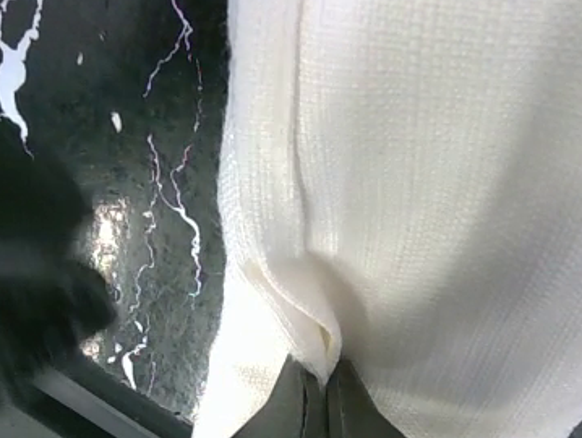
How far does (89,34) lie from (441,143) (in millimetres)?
83

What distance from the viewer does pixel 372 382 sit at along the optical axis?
5.24 inches

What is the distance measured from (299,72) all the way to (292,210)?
0.027 meters

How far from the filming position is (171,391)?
7.28 inches

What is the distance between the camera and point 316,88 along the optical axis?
10.9 cm

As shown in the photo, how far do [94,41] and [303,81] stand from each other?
60 millimetres

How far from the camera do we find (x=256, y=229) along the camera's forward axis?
4.89 inches

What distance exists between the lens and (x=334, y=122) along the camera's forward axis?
0.367 feet

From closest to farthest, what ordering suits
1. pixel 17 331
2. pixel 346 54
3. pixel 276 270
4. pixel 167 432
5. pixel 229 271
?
1. pixel 17 331
2. pixel 346 54
3. pixel 276 270
4. pixel 229 271
5. pixel 167 432

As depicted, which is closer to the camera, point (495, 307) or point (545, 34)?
point (545, 34)

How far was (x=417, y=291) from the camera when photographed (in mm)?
123

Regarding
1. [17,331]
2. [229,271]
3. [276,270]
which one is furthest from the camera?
[229,271]

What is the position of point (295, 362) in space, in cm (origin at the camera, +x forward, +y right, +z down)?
(13.4, 0.1, 3.1)

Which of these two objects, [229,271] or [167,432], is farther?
[167,432]

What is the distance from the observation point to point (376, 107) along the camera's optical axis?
0.109m

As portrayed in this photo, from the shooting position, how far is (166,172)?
0.499 feet

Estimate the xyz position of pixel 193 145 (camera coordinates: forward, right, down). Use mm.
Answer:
(146, -21, -16)

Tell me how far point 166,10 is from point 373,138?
54mm

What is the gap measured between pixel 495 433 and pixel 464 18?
0.272ft

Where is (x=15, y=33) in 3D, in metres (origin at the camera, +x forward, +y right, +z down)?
(0.155, -0.063, -0.042)

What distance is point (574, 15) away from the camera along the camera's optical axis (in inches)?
3.66

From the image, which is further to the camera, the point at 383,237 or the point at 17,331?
the point at 383,237
